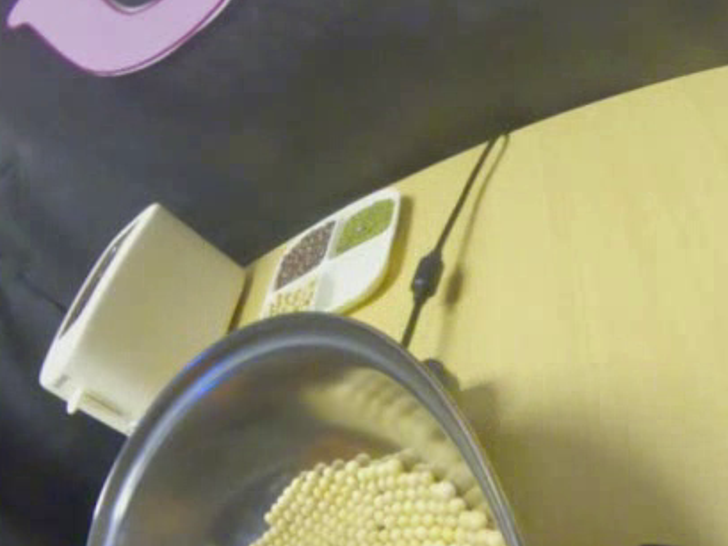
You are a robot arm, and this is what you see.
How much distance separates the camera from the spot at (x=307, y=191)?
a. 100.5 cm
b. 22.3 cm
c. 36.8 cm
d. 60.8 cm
d. 60.8 cm

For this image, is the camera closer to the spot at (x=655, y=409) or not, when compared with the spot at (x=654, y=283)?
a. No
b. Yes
b. Yes

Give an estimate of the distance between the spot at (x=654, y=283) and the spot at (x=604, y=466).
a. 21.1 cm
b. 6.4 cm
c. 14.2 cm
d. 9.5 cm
d. 9.5 cm

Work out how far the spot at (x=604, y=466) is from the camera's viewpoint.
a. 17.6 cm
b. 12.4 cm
a. 17.6 cm

